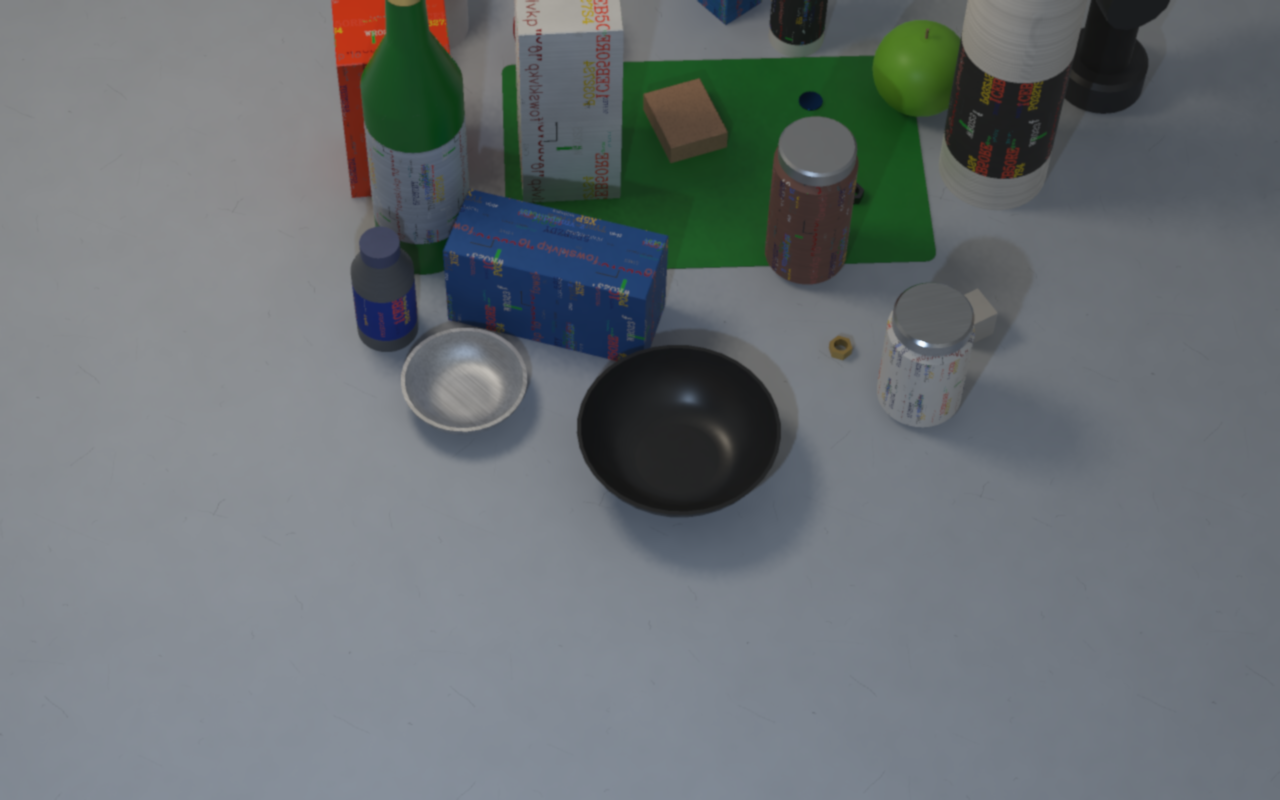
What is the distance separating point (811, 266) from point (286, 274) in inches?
16.31

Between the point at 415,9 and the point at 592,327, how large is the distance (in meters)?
0.29

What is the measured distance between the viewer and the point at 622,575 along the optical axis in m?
1.90

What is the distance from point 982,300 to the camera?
79.19 inches

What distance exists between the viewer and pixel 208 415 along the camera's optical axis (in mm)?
1970

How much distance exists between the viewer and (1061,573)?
190.6 centimetres

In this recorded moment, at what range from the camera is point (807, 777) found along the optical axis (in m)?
1.81

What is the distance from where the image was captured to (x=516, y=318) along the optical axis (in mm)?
1996

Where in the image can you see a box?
(569,98)

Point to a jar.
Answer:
(811,200)

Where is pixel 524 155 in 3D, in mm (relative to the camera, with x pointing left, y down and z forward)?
(91, -193, 2040)

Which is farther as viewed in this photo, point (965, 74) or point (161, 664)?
point (965, 74)

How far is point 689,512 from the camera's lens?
1.88 metres

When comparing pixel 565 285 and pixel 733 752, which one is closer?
pixel 733 752

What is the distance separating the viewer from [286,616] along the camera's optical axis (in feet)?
6.14

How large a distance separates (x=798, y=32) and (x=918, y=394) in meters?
0.39

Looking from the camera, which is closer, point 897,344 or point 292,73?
point 897,344

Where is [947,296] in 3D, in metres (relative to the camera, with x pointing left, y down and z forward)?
(-0.227, -0.076, 1.912)

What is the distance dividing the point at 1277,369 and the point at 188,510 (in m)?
0.84
